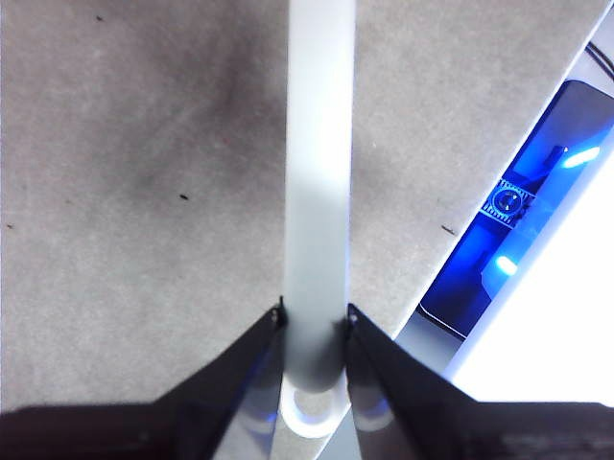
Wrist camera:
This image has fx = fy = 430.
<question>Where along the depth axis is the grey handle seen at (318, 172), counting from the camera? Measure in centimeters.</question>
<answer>11.4 cm</answer>
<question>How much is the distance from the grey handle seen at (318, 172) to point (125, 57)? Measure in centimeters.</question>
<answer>21.3 cm</answer>
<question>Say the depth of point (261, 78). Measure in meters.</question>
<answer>0.254 m</answer>
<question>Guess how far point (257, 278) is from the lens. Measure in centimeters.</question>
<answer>26.4 cm</answer>
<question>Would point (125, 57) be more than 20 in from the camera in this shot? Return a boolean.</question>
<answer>false</answer>
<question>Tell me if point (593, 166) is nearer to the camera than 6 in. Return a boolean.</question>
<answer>false</answer>
